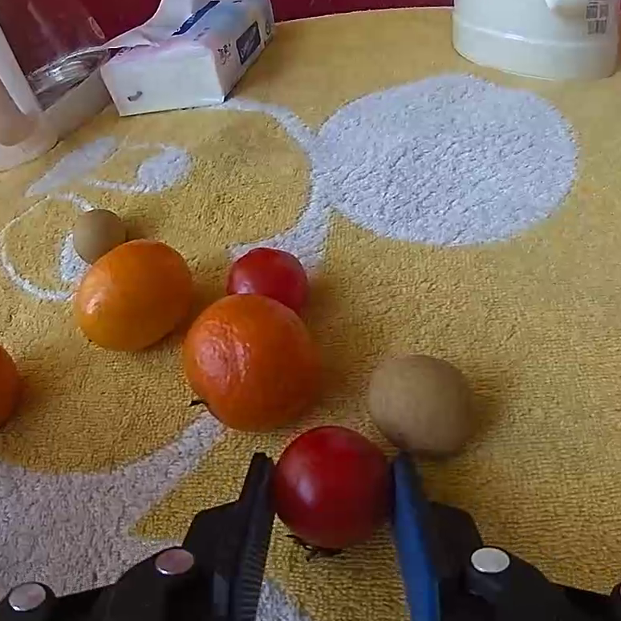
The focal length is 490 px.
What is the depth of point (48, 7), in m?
0.27
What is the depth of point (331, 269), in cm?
18.5
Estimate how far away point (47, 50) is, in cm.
29.1
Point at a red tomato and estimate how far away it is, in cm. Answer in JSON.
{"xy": [330, 492], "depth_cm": 10.8}
